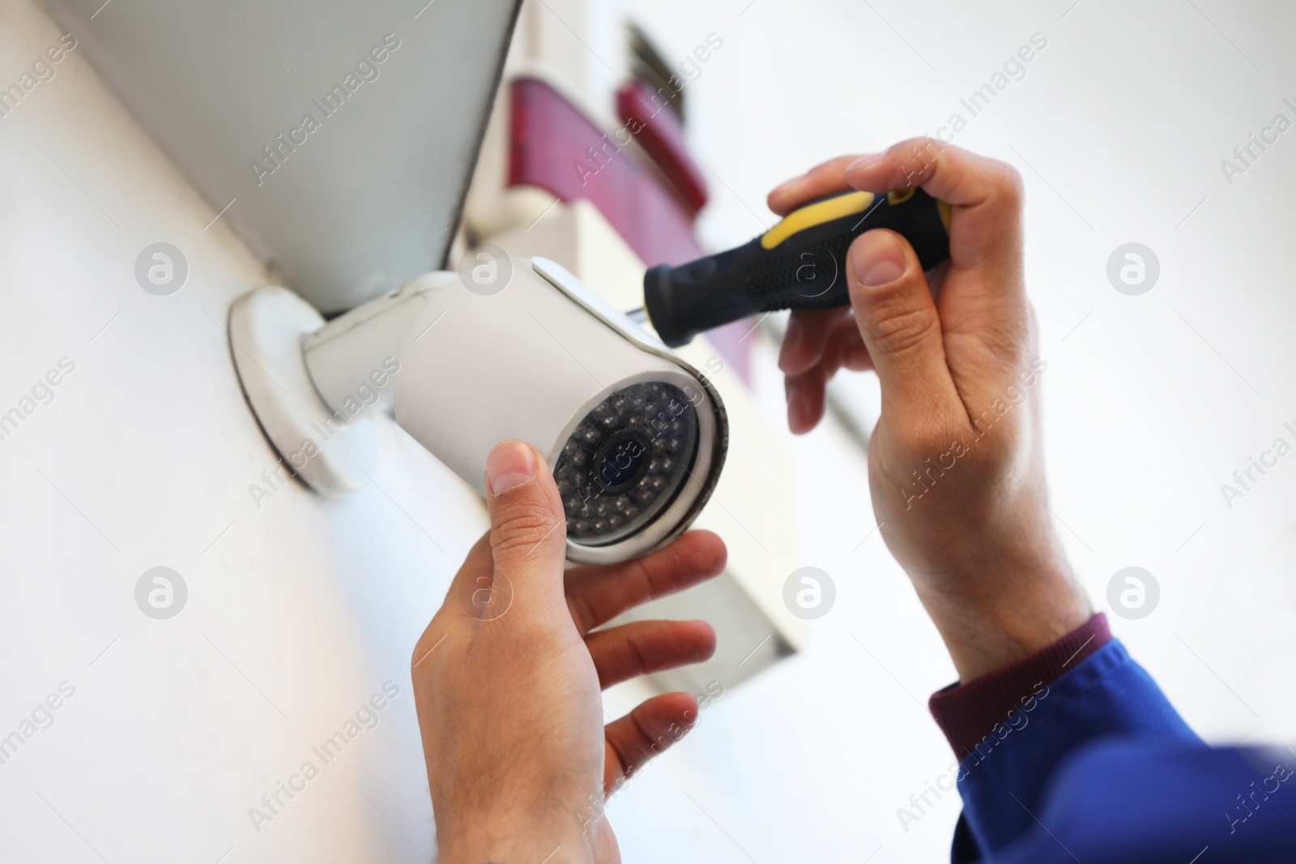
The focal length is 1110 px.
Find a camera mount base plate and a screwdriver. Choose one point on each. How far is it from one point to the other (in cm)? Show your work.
Camera mount base plate: pixel (295, 394), depth ≈ 37.3 cm
Screwdriver: pixel (790, 263), depth ≈ 36.8 cm
Offset in the image plane ≈ 17.1 cm
Depth offset = 37.3 - 36.8 = 0.5 cm
Distance = √(offset in the image plane² + depth offset²) = √(17.1² + 0.5²) = 17.1 cm
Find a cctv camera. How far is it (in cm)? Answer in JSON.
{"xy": [494, 395], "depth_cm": 31.4}
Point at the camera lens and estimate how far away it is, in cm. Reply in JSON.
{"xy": [626, 461], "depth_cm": 34.5}
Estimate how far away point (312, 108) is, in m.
0.365
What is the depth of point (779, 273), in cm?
37.0
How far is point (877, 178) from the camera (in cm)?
35.3
